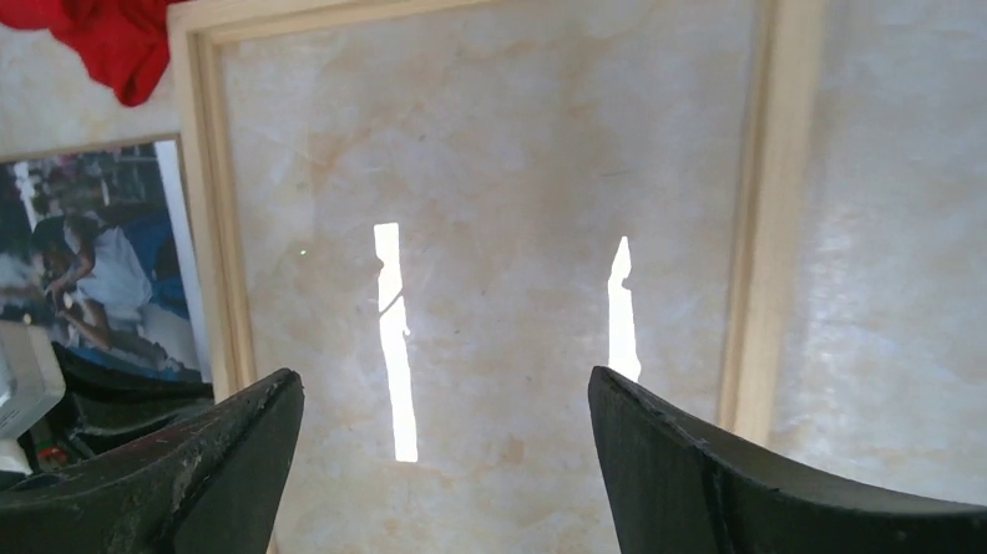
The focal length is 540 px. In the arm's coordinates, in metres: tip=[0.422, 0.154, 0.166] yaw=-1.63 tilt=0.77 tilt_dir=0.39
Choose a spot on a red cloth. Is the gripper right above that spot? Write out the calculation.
Red cloth: pixel (111, 30)
Going straight down, the gripper lands at: (560, 292)
Offset right in the picture ≈ -0.268 m
Offset up in the picture ≈ 0.147 m
Picture right, in the arm's axes = (cos(yaw), sin(yaw)) = (cos(-1.63), sin(-1.63)) = (-0.059, -0.998)
Picture up, in the arm's axes = (-sin(yaw), cos(yaw)) = (0.998, -0.059)
Move = offset right · picture right + offset up · picture up = -0.268 · (-0.059, -0.998) + 0.147 · (0.998, -0.059) = (0.163, 0.259) m
Target = tip + move = (0.422, 0.154) + (0.163, 0.259) = (0.585, 0.413) m
Length of the move = √(0.163² + 0.259²) = 0.306 m
Lined up (within 0.02 m)? 0.306 ≥ 0.02, so no
